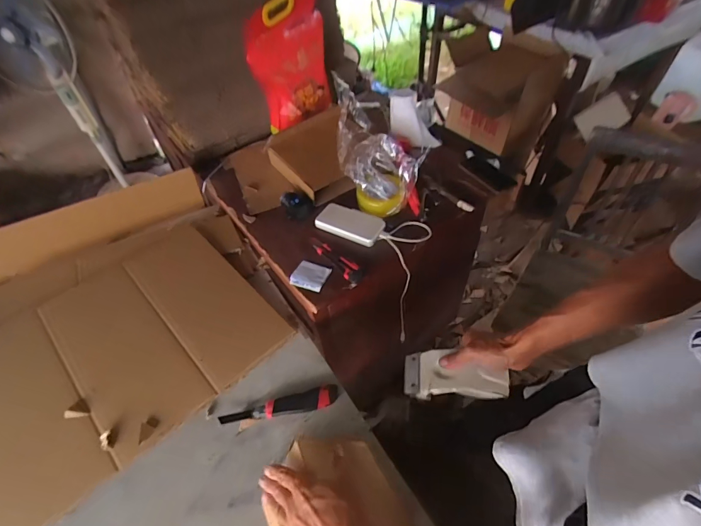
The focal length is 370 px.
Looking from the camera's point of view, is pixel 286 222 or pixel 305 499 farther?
pixel 286 222

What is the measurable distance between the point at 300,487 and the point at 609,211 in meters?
1.890

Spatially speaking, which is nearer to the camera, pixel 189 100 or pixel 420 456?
pixel 189 100

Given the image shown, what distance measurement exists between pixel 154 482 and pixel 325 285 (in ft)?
1.540

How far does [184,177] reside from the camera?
1083 mm

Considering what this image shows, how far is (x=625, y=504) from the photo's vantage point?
0.251 meters

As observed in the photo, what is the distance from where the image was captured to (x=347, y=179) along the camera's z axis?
3.331 ft

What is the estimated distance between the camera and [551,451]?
423 millimetres

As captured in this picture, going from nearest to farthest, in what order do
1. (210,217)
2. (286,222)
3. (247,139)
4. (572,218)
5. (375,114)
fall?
(286,222)
(210,217)
(247,139)
(375,114)
(572,218)

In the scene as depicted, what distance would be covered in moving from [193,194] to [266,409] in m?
0.710

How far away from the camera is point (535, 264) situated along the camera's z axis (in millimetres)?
1262

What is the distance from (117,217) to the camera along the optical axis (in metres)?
1.053

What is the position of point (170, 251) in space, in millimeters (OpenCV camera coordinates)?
(-466, -31, 961)

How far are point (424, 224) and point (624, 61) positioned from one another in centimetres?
151.7

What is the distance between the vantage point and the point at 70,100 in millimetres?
1884

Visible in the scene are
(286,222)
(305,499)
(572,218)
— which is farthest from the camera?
(572,218)

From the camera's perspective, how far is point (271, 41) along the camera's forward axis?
3.353 feet

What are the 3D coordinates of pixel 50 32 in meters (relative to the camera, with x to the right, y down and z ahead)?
(-1.303, -1.000, 1.607)

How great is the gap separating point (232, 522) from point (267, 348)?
31.0 cm

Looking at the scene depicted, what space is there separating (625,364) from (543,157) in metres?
2.013

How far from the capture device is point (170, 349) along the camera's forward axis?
790 millimetres

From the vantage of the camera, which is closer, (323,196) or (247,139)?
(323,196)

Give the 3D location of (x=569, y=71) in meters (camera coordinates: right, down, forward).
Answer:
(0.904, -0.794, 1.533)
